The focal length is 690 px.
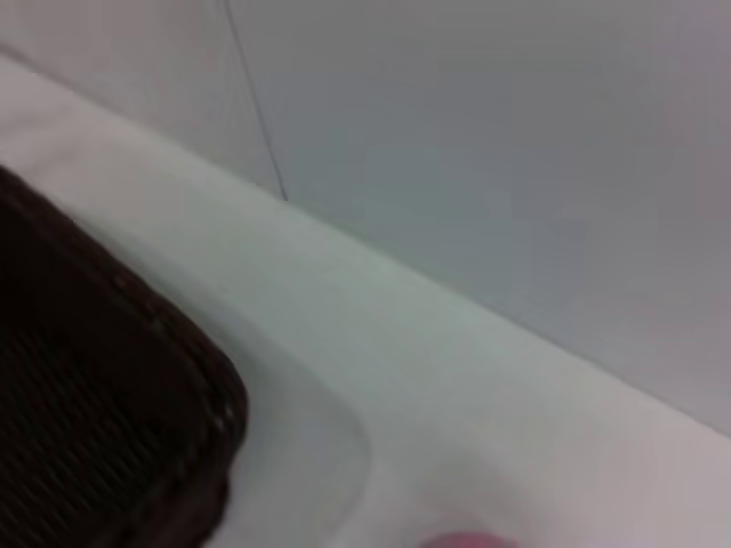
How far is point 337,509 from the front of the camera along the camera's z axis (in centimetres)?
37.6

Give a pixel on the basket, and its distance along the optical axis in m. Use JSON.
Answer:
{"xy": [104, 400], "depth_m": 0.410}

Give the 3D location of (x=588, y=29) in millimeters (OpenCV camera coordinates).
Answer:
(78, -90, 254)

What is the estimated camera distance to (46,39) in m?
0.587

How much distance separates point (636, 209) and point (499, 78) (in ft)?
0.269

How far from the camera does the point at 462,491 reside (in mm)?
375

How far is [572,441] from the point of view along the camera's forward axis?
38.2 cm

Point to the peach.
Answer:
(468,539)

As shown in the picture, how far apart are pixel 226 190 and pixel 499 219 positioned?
0.238 metres

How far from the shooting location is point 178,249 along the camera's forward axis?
49.3cm

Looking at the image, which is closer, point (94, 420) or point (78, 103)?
point (94, 420)

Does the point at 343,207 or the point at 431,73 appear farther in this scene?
the point at 343,207

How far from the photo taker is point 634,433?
373mm

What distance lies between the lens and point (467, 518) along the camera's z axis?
1.197 feet

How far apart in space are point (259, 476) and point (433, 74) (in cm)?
23.3

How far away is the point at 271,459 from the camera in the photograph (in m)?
0.391

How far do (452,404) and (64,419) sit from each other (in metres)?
0.225

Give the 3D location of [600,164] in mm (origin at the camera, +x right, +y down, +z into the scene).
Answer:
(97, -47, 296)

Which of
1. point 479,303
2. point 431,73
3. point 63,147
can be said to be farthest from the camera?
point 63,147
